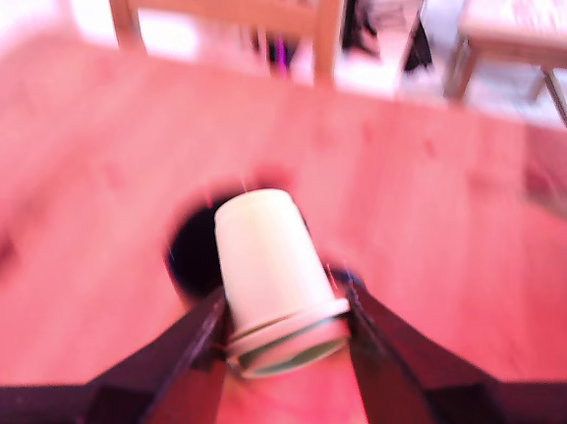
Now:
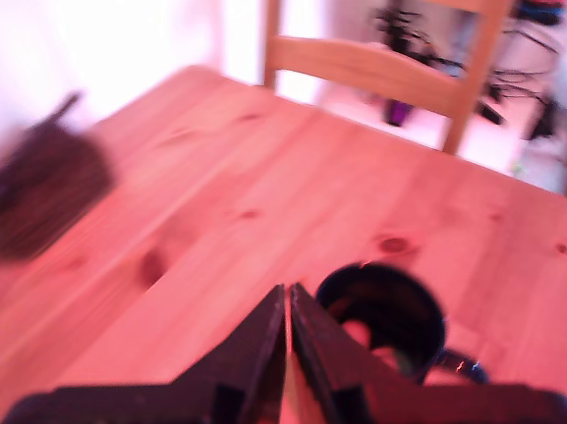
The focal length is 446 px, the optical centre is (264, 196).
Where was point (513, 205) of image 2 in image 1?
[381, 123]
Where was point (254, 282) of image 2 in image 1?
[123, 249]
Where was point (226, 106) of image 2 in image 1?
[78, 72]
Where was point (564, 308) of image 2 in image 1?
[436, 210]
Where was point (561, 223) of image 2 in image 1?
[426, 132]
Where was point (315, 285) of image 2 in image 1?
hidden
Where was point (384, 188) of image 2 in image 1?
[255, 129]
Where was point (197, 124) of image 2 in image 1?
[45, 95]
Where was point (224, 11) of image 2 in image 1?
out of view
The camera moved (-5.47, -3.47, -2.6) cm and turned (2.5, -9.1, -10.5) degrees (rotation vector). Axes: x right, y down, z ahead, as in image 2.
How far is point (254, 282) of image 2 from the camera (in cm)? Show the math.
Match in image 1: (123, 249)
Lens distortion: small
Corrected for the turn = (123, 249) rotated by (-2.5, 9.1, 10.5) degrees = (188, 247)
Disparity in x = 188 − 254 = -66 px
Pixels from centre = 188 − 264 = -76 px
Depth = (focal length × move right − pixels from centre × move ahead) / disparity = (446 × (-5.47) − (-76) × (-2.6)) / (-66) = (-2439.62 − 197.6) / (-66) = -2637.22 / (-66) = 40.0 cm
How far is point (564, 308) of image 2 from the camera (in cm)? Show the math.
Match in image 1: (436, 210)
Lens distortion: small
Corrected for the turn = (436, 210) rotated by (-2.5, 9.1, 10.5) degrees = (516, 272)
Disparity in x = 516 − 564 = -48 px
Pixels from centre = 516 − 264 = 252 px
Depth = (focal length × move right − pixels from centre × move ahead) / disparity = (446 × (-5.47) − 252 × (-2.6)) / (-48) = (-2439.62 − (-655.2)) / (-48) = -1784.42 / (-48) = 37.2 cm
